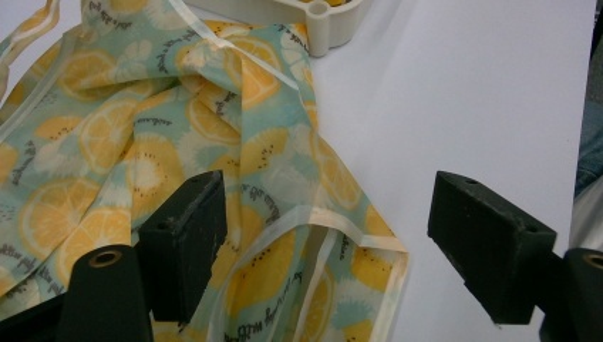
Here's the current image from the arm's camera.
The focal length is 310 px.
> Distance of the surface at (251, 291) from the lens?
10.3 cm
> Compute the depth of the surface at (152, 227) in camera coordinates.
6.8 cm
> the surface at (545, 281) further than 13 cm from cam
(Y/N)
N
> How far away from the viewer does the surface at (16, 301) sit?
16.3 cm
